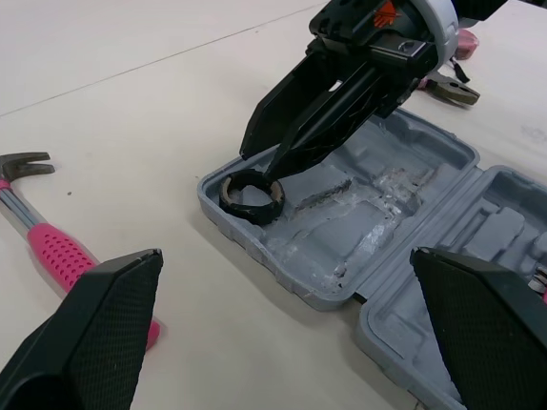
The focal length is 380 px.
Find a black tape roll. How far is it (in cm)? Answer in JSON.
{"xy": [263, 215], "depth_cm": 24.2}
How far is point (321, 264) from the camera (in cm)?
23.1
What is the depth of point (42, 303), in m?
0.212
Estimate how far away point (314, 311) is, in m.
0.218
